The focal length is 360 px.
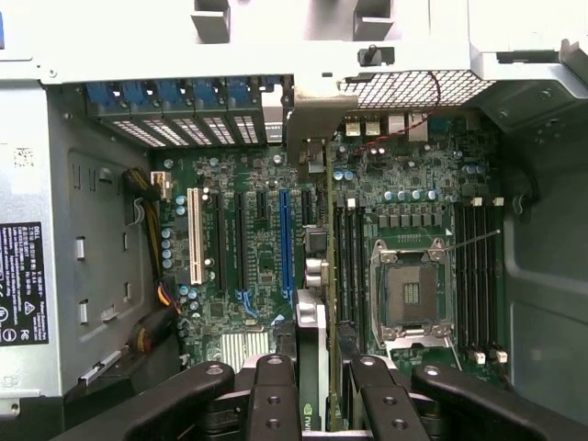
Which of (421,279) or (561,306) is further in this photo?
(421,279)

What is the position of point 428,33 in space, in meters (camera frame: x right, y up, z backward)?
(0.136, 0.192, -0.359)

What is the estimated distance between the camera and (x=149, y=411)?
0.08m

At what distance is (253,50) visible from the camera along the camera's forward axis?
0.607 ft

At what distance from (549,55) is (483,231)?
169 millimetres

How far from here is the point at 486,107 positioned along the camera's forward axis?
284 millimetres

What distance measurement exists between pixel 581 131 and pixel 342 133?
6.95 inches

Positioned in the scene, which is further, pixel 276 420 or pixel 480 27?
pixel 480 27

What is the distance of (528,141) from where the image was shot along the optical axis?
0.30 meters

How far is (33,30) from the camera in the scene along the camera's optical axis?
34.4 cm

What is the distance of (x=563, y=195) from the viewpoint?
271 mm

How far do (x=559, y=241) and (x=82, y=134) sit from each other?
348 millimetres

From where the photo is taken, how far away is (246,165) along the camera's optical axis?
334 mm

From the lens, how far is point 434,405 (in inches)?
3.76

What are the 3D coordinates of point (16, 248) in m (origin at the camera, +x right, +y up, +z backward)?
(-0.145, -0.012, -0.187)

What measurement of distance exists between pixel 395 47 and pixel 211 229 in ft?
0.71

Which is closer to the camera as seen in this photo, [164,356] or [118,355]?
[118,355]

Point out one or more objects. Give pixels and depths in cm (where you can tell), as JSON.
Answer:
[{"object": "gpu", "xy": [323, 304]}, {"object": "processor socket", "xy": [409, 295], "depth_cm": 33.8}, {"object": "motherboard", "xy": [256, 265], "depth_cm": 33.4}]
